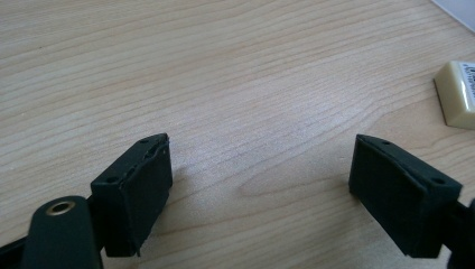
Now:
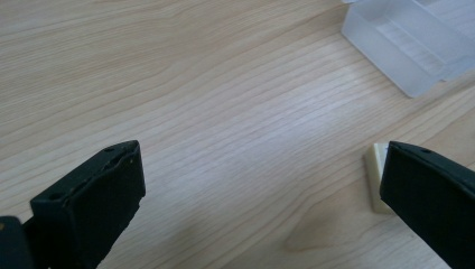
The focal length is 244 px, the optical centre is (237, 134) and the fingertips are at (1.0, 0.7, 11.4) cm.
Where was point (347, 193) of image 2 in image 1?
[419, 108]
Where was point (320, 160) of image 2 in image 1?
[391, 79]
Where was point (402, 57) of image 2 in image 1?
out of view
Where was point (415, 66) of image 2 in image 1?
out of view
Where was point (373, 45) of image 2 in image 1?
out of view
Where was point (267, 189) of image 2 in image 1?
[338, 97]
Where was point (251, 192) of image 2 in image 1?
[322, 98]
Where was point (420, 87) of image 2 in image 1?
out of view
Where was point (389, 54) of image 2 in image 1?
out of view
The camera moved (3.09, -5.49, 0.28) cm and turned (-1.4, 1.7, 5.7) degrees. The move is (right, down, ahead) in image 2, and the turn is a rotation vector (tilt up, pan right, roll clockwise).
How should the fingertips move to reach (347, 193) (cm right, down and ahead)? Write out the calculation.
Same point in image 1: (419, 108)
Lens distortion: small
Corrected for the turn = (419, 108) rotated by (1.4, -1.7, -5.7) degrees = (405, 85)
Parallax in y = 85 - 193 = -108 px
Pixels from centre = 85 - 134 = -49 px
Depth = (focal length · move down - pixels from centre · move ahead) / parallax = (244 · (-5.49) - (-49) · 0.28) / (-108) = (-1339.56 - (-13.72)) / (-108) = -1325.84 / (-108) = 12.3 cm
Right of the camera = (x - centre x) · depth / focal length = (347 - 237) · 12.3 / 244 = 5.5 cm
Down from the camera = (y - centre y) · depth / focal length = (193 - 134) · 12.3 / 244 = 3.0 cm
From the fingertips = (right, down, depth) - fingertips = (5.5, 3.0, 12.3) - (1.0, 0.7, 11.4) = (4.5, 2.3, 0.9) cm
If I closed now, would that point be between the fingertips? no
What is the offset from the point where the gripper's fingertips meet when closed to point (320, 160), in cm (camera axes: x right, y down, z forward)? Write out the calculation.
Same point in image 1: (391, 79)
Lens distortion: small
Corrected for the turn = (391, 79) rotated by (1.4, -1.7, -5.7) degrees = (376, 59)
Parallax in y = 59 - 160 = -101 px
Pixels from centre = 59 - 134 = -75 px
Depth = (focal length · move down - pixels from centre · move ahead) / parallax = (244 · (-5.49) - (-75) · 0.28) / (-101) = (-1339.56 - (-21)) / (-101) = -1318.56 / (-101) = 13.1 cm
Right of the camera = (x - centre x) · depth / focal length = (320 - 237) · 13.1 / 244 = 4.5 cm
Down from the camera = (y - centre y) · depth / focal length = (160 - 134) · 13.1 / 244 = 1.4 cm
From the fingertips = (right, down, depth) - fingertips = (4.5, 1.4, 13.1) - (1.0, 0.7, 11.4) = (3.5, 0.7, 1.7) cm
If I closed now, would that point be between the fingertips? maybe
